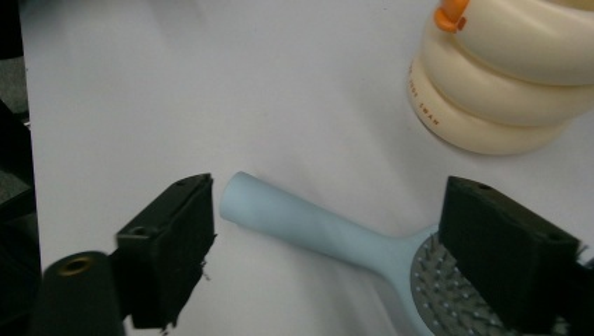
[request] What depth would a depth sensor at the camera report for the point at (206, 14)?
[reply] 11.1 inches
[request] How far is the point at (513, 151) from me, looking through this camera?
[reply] 7.3 inches
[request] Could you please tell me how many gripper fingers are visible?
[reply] Two gripper fingers are visible.
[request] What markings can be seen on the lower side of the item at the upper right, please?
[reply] Small orange-brown marks
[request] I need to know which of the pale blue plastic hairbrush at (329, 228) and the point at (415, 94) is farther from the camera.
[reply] the point at (415, 94)
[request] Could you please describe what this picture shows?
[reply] A pale blue hairbrush lies on a white surface between two black gripper fingers, with a cream-coloured, ringed object with an orange part at the upper right.
